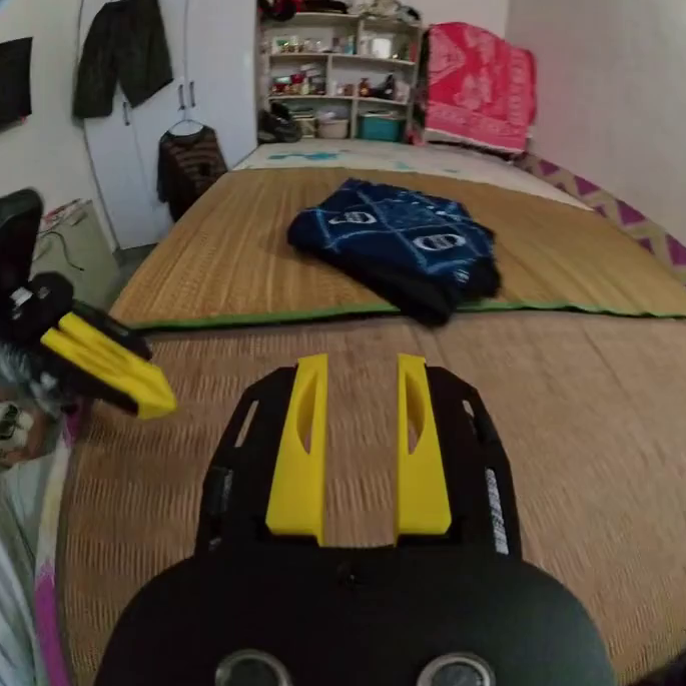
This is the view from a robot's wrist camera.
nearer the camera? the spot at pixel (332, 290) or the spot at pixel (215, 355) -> The spot at pixel (215, 355).
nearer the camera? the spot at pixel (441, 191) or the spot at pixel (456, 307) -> The spot at pixel (456, 307).
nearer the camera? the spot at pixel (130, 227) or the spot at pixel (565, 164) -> The spot at pixel (565, 164).
